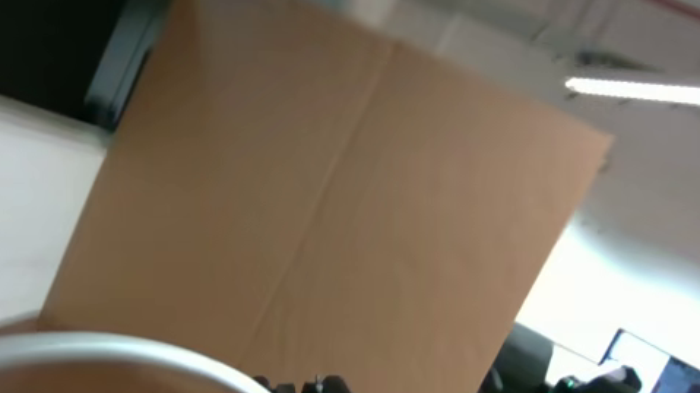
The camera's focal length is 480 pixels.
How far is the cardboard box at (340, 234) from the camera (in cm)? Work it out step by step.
Real size ≈ 81.0 cm
Edge pixels: (116, 137), (516, 311)
Size in the image = sqrt((516 - 116)^2 + (311 - 137)^2) = 436 px
Depth = focal length * real size / size in the image = 480 * 81.0 / 436 = 89.2 cm
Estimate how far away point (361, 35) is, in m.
0.84
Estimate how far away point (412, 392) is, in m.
0.87
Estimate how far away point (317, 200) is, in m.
0.87
